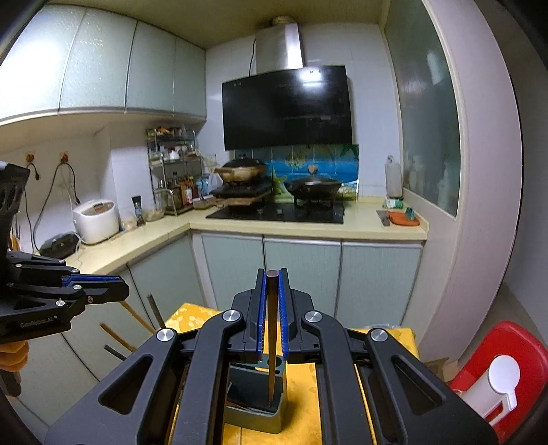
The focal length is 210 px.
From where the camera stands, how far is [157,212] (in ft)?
3.919

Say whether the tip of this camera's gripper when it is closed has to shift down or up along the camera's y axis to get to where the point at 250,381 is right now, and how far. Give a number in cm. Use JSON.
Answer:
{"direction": "down", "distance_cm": 17.4}

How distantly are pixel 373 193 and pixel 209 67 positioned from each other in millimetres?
1609

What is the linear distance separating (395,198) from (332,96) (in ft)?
2.346

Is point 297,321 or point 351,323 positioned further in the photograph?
point 351,323

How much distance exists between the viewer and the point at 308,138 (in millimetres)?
1184

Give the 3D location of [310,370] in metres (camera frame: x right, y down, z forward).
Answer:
(0.080, 0.301, 0.355)

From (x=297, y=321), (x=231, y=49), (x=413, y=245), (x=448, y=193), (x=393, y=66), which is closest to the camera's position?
(x=297, y=321)

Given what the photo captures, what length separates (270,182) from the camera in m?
1.373

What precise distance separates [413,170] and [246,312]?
1213mm

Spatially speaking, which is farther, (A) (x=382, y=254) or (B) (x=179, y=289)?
(B) (x=179, y=289)

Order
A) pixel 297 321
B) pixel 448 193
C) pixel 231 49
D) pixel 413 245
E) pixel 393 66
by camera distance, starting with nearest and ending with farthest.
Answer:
pixel 297 321
pixel 448 193
pixel 413 245
pixel 393 66
pixel 231 49

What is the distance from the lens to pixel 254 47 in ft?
3.591

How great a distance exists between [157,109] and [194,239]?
2.738 feet

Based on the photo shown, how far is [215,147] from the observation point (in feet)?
4.992

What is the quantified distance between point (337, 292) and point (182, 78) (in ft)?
5.498

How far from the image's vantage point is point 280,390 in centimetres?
22.0

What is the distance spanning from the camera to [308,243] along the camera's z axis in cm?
92.1

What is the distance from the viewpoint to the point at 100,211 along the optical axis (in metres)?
0.825

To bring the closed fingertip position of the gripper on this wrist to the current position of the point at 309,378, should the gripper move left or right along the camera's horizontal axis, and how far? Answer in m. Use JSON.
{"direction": "right", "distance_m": 0.074}

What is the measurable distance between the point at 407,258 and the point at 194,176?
1.493 metres

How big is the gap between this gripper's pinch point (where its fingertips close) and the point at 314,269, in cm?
86.0

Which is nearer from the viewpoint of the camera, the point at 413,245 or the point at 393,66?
the point at 413,245

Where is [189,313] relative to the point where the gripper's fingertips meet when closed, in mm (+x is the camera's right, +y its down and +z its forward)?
(-242, 225, 420)

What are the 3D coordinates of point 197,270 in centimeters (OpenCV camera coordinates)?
(-45.2, 27.6, 120.1)

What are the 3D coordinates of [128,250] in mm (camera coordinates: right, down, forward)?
(-612, 109, 745)

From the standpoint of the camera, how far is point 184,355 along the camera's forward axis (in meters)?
0.060
